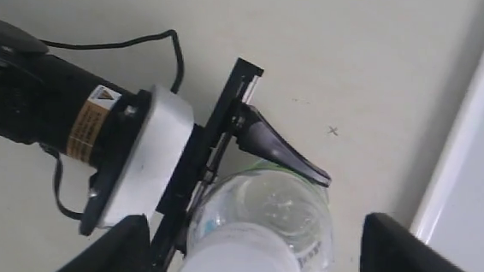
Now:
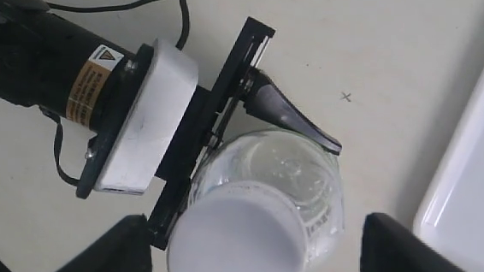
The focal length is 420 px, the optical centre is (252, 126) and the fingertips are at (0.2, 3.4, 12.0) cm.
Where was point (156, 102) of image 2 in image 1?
[155, 144]
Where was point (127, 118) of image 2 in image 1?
[128, 159]
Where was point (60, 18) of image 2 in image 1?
[59, 59]
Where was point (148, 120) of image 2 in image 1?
[148, 160]
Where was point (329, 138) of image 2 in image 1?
[318, 170]
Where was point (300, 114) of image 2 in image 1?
[290, 147]
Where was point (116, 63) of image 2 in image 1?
[114, 103]
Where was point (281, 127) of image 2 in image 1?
[272, 162]
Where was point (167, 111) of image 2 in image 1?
[165, 152]
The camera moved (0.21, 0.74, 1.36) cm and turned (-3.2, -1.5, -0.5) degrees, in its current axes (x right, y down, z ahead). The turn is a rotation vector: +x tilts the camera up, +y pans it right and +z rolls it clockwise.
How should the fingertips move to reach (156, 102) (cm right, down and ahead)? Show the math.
Match in image 1: (155, 144)
Lens distortion: small
Corrected for the turn = (155, 144) rotated by (3.2, 1.5, 0.5) degrees = (167, 120)
Disparity in y = 120 - 102 = 18 px
Pixels from centre = 120 - 126 = -6 px
Depth = (focal length * move down - pixels from centre * move ahead) / disparity = (420 * 0.74 - (-6) * 1.36) / 18 = (310.8 - (-8.16)) / 18 = 318.96 / 18 = 17.7 cm
Right of the camera = (x - centre x) * depth / focal length = (156 - 252) * 17.7 / 420 = -4.0 cm
Down from the camera = (y - centre y) * depth / focal length = (102 - 126) * 17.7 / 420 = -1.0 cm
Offset = (right, down, depth) - fingertips = (-4.0, -1.0, 17.7) - (0.2, 3.4, 12.0) = (-4.2, -4.4, 5.7) cm
Between the fingers? no
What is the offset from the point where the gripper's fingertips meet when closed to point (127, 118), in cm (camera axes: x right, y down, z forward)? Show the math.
Match in image 1: (128, 159)
Lens distortion: small
Corrected for the turn = (128, 159) rotated by (3.2, 1.5, 0.5) degrees = (140, 134)
Disparity in y = 134 - 118 = 16 px
Pixels from centre = 134 - 126 = 8 px
Depth = (focal length * move down - pixels from centre * move ahead) / disparity = (420 * 0.74 - 8 * 1.36) / 16 = (310.8 - 10.88) / 16 = 299.92 / 16 = 18.7 cm
Right of the camera = (x - centre x) * depth / focal length = (127 - 252) * 18.7 / 420 = -5.6 cm
Down from the camera = (y - centre y) * depth / focal length = (118 - 126) * 18.7 / 420 = -0.4 cm
Offset = (right, down, depth) - fingertips = (-5.6, -0.4, 18.7) - (0.2, 3.4, 12.0) = (-5.8, -3.8, 6.7) cm
Between the fingers? no
